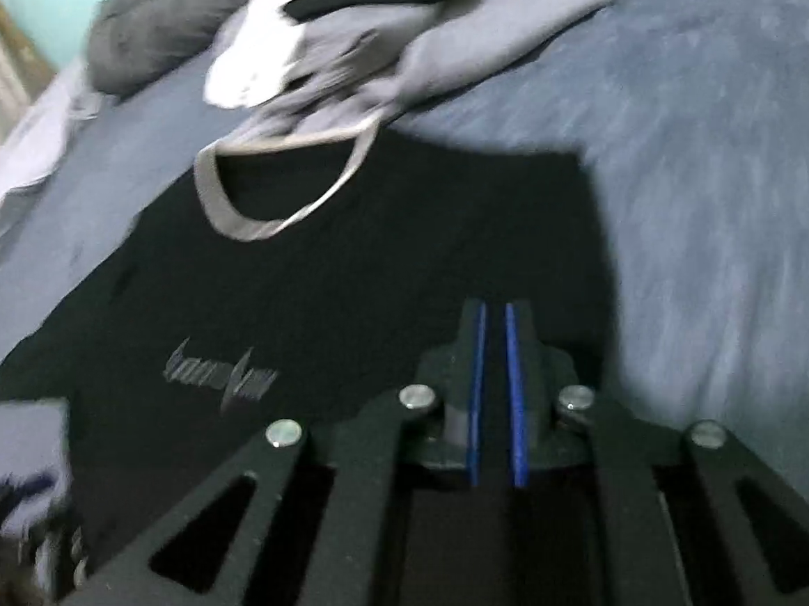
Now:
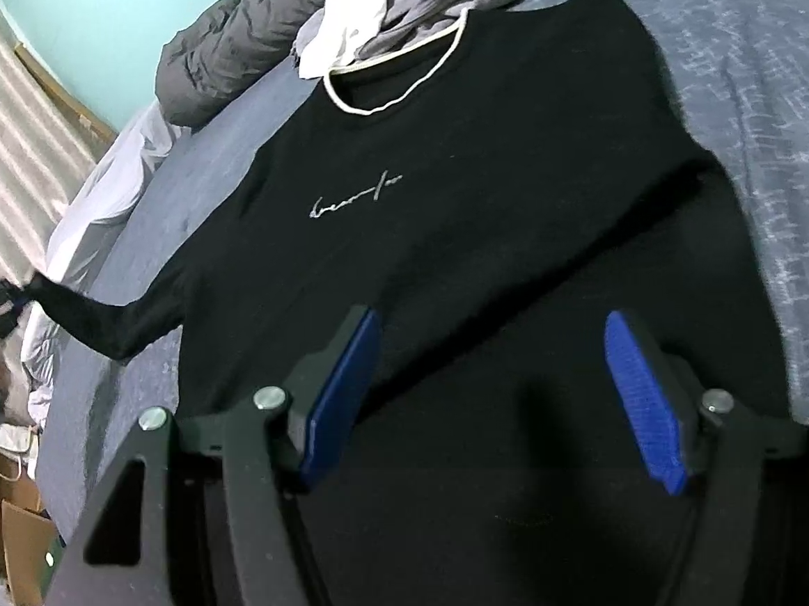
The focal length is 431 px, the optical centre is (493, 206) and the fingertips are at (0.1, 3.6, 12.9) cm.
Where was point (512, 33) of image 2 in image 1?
[418, 199]
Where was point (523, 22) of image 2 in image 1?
[436, 175]
